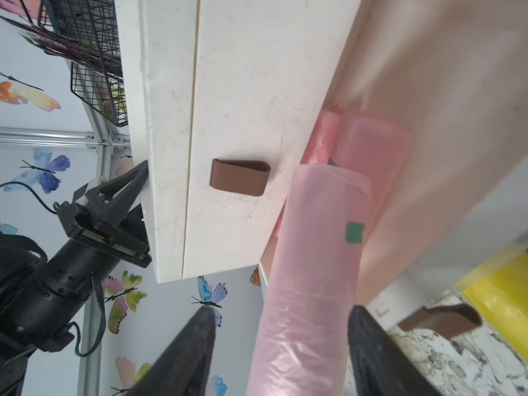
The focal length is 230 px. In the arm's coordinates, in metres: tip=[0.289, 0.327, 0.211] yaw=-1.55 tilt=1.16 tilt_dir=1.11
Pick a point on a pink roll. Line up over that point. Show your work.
Pink roll: pixel (301, 348)
Going straight down, the gripper lands at: (375, 293)
Gap right in the picture ≈ 0.000 m
Gap up in the picture ≈ -0.015 m
Picture right, in the arm's axes = (cos(yaw), sin(yaw)) = (cos(-1.55), sin(-1.55)) = (0.021, -1.000)
Picture up, in the arm's axes = (-sin(yaw), cos(yaw)) = (1.000, 0.021)
Move = gap right × picture right + gap up × picture up = 0.000 × (0.021, -1.000) + (-0.015) × (1.000, 0.021) = (-0.015, 0.000) m
Goal = tip + move = (0.289, 0.327) + (-0.015, 0.000) = (0.274, 0.327) m
Distance to move = √((-0.015)² + 0.000²) = 0.015 m
Lined up to begin with (within 0.02 m)? 0.015 < 0.02, so yes
